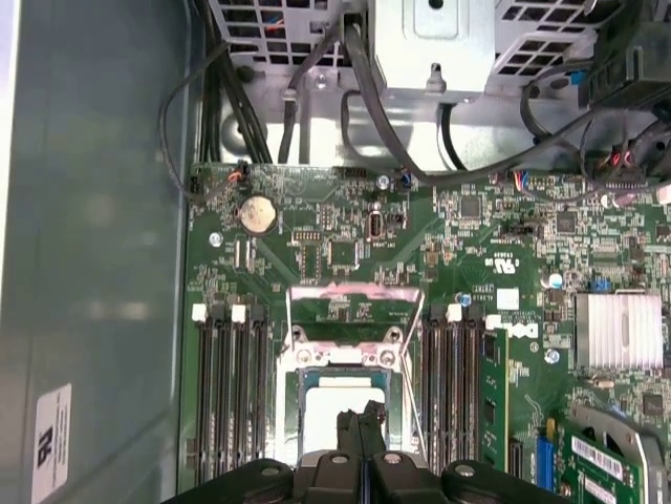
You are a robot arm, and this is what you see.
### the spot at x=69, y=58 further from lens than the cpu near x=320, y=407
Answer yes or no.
no

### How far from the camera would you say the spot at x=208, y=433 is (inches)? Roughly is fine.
9 in

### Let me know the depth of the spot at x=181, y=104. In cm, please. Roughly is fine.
23 cm

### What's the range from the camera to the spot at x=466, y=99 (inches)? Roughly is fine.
7 in

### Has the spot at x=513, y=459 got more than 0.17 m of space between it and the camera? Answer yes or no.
yes

